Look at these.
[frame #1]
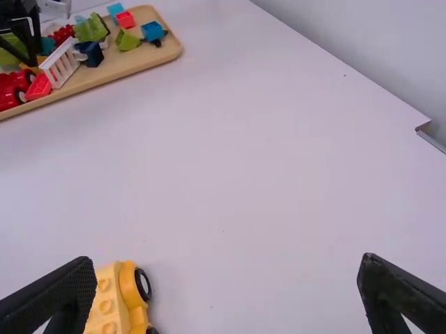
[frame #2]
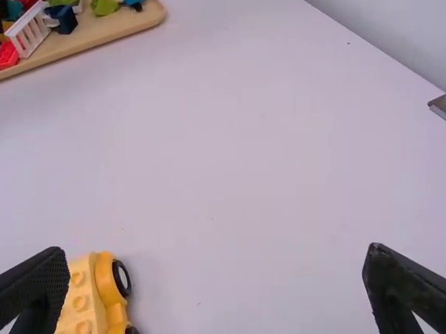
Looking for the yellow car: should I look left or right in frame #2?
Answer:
Left.
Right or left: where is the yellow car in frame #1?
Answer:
Left.
